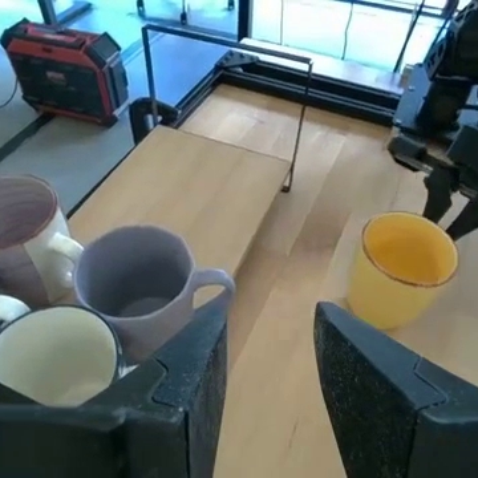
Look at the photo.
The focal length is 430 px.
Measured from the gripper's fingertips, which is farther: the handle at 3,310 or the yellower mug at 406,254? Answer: the yellower mug
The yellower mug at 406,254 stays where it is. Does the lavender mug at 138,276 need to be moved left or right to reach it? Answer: right
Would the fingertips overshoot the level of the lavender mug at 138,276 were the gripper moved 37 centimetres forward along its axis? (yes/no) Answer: yes
